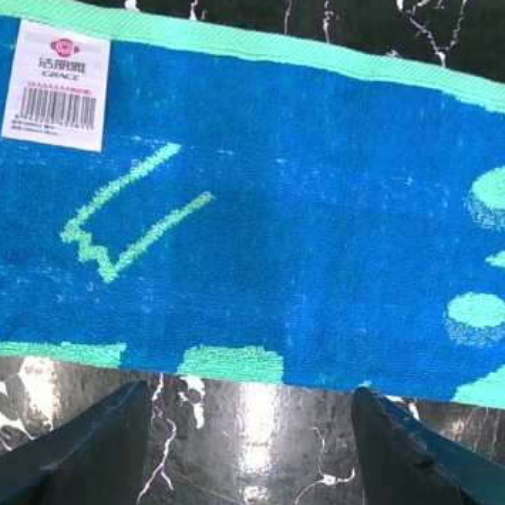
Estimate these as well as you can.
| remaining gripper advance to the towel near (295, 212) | 0.097 m |
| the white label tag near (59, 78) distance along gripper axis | 0.119 m |
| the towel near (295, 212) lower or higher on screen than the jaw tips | higher |
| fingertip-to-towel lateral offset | 0.016 m to the right |
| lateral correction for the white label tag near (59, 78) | left |
